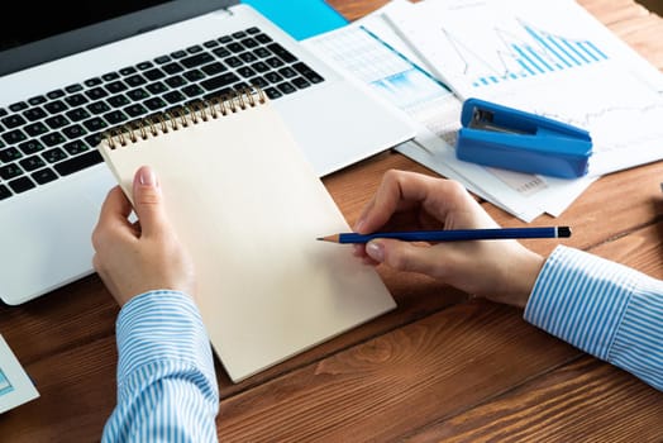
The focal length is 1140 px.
The object referred to as the spiral notebook is roughly 19 centimeters long.
From one end to the other, the blue pencil is roughly 17 centimeters.
Relative to the camera, the spiral notebook sits at a depth of 79 centimeters.
The longest measurement of the blue stapler is around 10 centimeters.
The blue pencil at pixel 454,234 lies at a distance from the spiral notebook at pixel 251,229 of about 14 centimeters.
